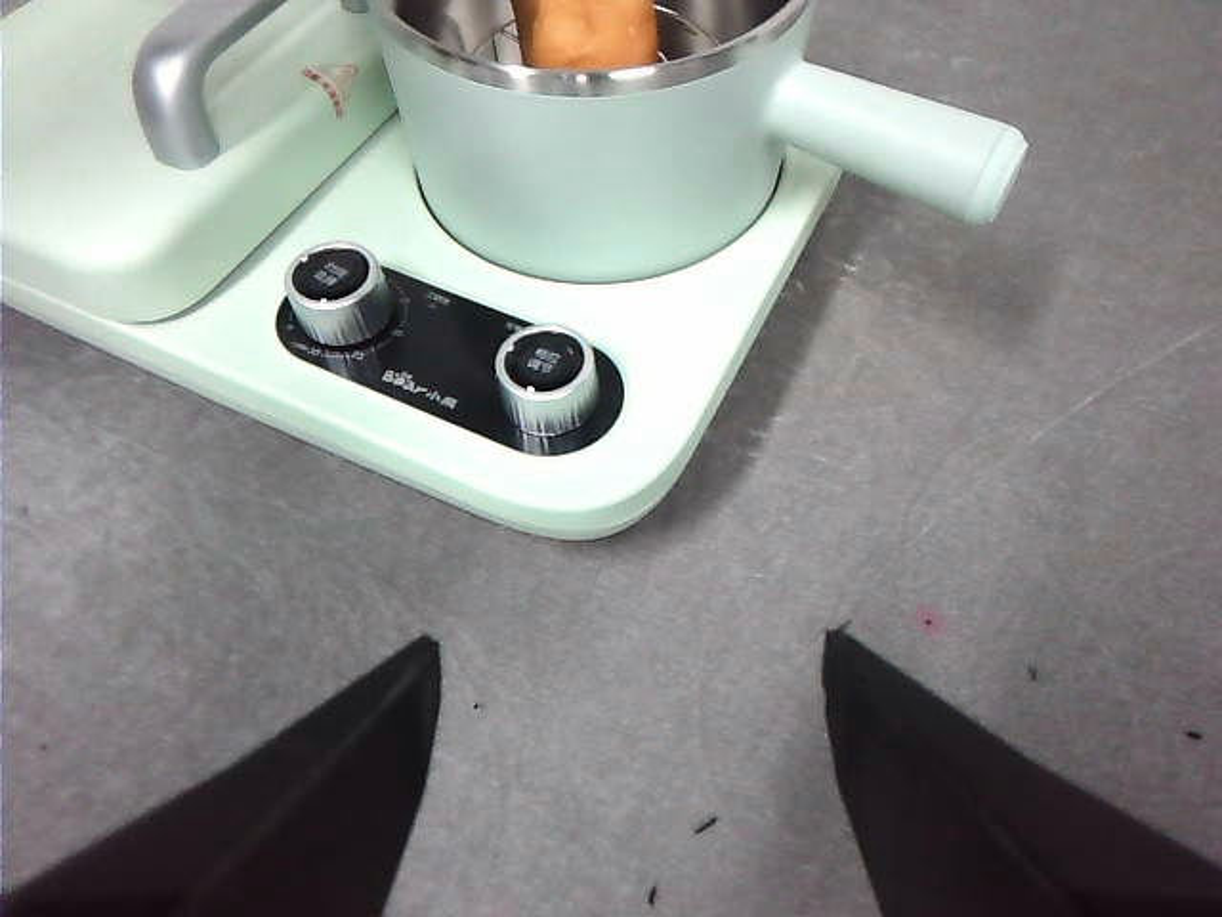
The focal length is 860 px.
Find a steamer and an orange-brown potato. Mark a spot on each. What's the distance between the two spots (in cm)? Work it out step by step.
Steamer: at (594, 161), depth ≈ 28.0 cm
Orange-brown potato: at (587, 29), depth ≈ 28.9 cm
Offset in the image plane ≈ 4.7 cm
Depth offset = 28.9 - 28.0 = 0.9 cm
Distance = √(offset in the image plane² + depth offset²) = √(4.7² + 0.9²) = 4.8 cm
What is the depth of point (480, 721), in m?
0.293
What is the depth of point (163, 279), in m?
0.305
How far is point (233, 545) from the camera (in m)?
0.330
